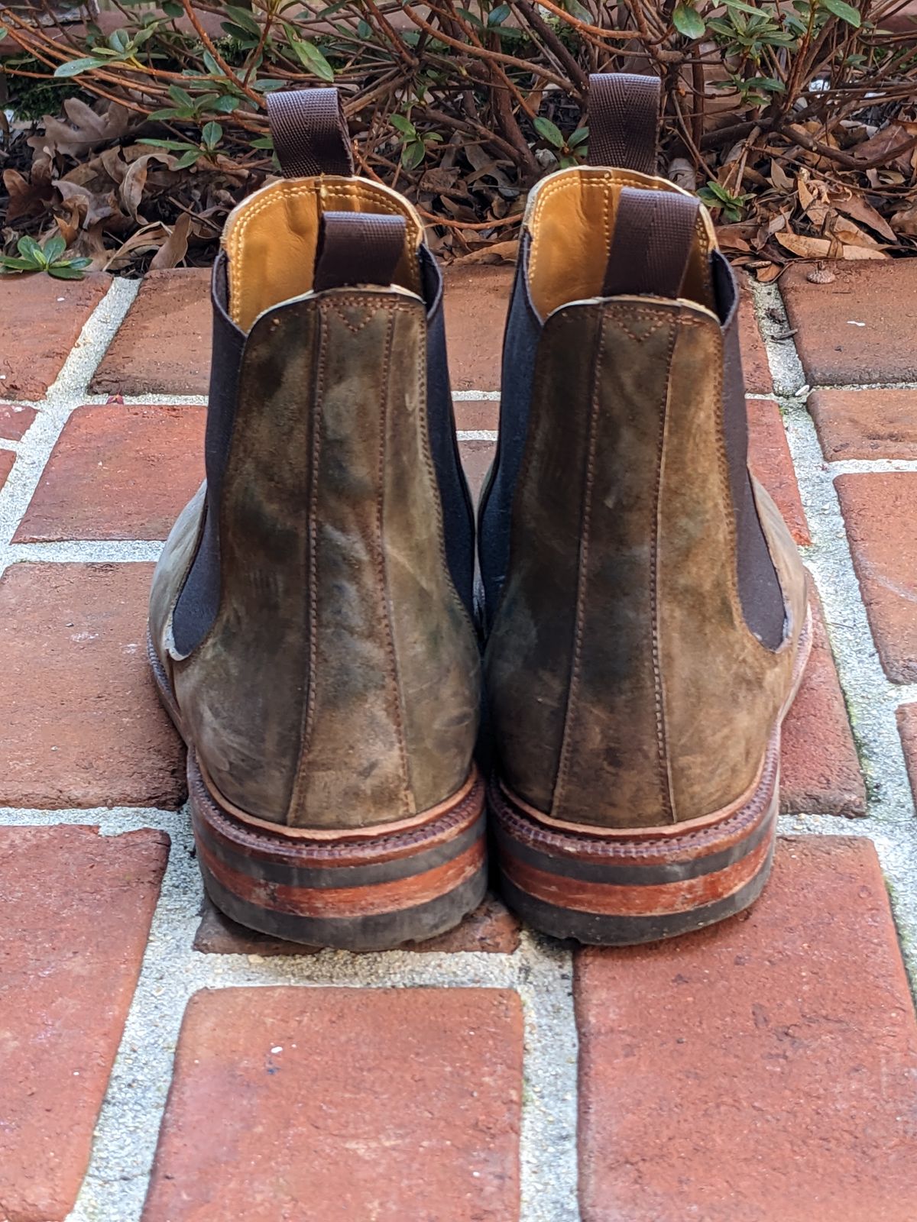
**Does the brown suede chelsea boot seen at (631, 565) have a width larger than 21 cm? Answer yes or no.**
No.

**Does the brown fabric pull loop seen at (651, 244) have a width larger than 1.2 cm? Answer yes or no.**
Yes.

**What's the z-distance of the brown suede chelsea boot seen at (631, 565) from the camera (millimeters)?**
Approximately 554 mm.

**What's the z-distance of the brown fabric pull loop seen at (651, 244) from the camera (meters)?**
That's 0.517 m.

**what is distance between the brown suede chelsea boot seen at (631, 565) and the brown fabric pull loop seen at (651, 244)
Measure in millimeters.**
Around 89 mm, point to point.

